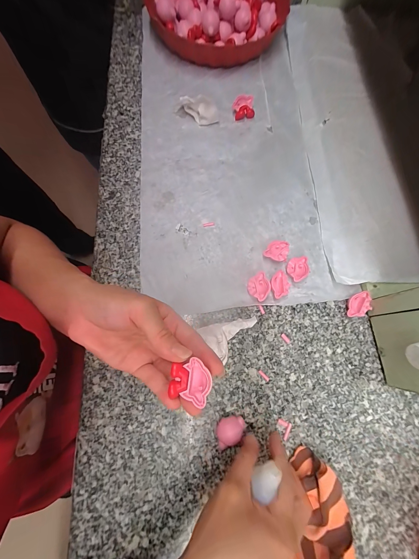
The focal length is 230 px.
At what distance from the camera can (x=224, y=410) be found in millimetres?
266

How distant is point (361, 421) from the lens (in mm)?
269

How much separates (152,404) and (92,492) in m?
0.101

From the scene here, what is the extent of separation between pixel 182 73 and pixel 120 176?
0.240 metres

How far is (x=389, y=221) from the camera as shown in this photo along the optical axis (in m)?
0.306

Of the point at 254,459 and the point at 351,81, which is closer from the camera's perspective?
the point at 254,459

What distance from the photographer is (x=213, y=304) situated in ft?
0.970

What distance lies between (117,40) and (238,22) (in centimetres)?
23.4

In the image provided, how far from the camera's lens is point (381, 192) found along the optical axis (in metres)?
0.320

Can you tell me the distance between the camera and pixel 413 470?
0.847 ft

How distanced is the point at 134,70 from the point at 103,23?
0.205 m

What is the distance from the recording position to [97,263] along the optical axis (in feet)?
1.004

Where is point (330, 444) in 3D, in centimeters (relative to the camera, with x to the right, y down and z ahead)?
(13.9, 19.0, 26.1)

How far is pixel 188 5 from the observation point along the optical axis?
0.392 metres

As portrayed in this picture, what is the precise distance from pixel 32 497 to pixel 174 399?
0.306 metres

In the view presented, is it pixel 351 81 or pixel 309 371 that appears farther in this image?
pixel 351 81

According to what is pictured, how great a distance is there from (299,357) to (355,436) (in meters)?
0.105

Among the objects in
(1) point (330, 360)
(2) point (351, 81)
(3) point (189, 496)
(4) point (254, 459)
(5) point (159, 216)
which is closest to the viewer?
(4) point (254, 459)

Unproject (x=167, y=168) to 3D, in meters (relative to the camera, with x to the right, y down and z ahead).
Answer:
(-0.064, -0.169, 0.347)

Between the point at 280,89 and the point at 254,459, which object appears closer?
the point at 254,459

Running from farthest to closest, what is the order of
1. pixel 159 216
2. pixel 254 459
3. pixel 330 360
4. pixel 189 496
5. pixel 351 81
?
pixel 351 81, pixel 159 216, pixel 330 360, pixel 189 496, pixel 254 459

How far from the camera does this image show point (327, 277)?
311 millimetres

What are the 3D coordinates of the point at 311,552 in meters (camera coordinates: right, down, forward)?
(0.101, 0.268, 0.222)
